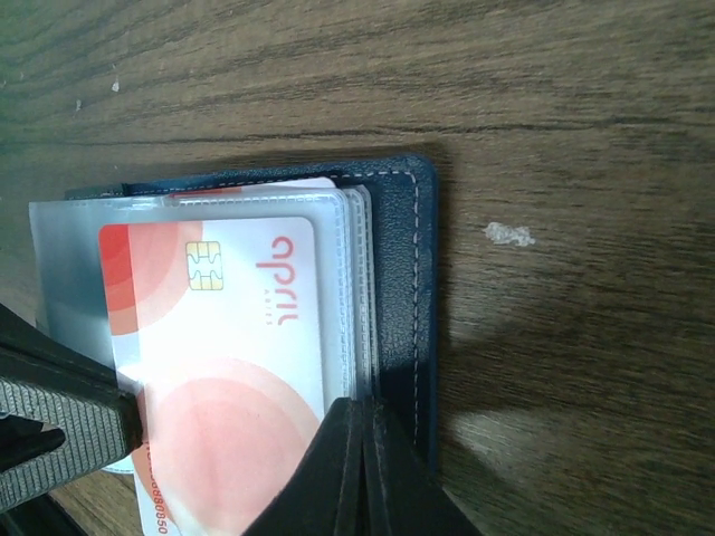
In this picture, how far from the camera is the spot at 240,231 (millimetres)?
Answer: 93 millimetres.
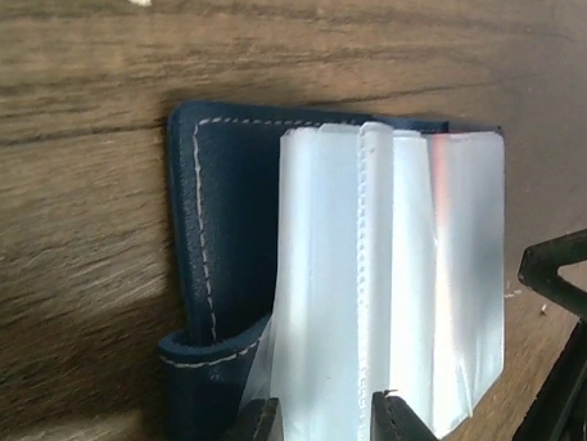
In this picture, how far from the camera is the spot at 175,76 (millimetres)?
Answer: 92 millimetres.
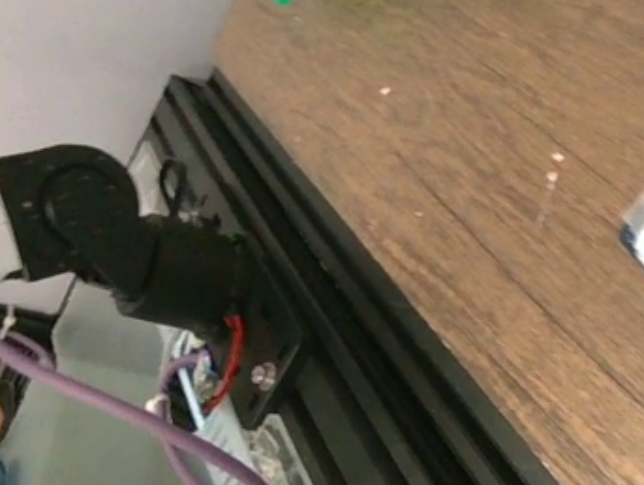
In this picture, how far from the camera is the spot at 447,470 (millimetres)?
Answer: 295 millimetres.
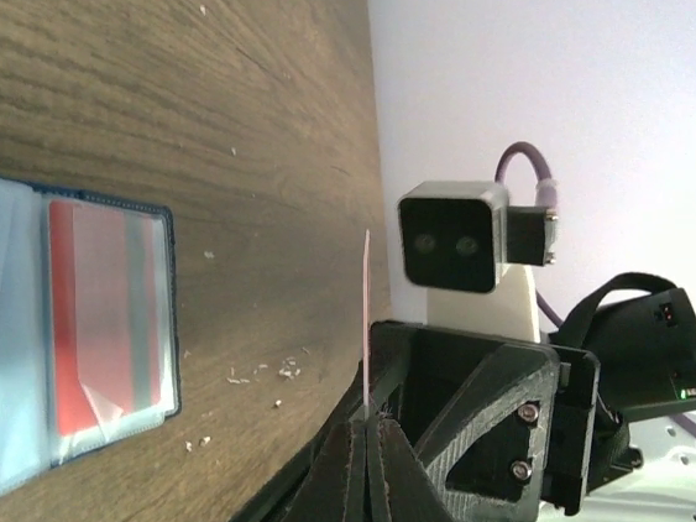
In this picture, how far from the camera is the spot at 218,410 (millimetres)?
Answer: 283 millimetres.
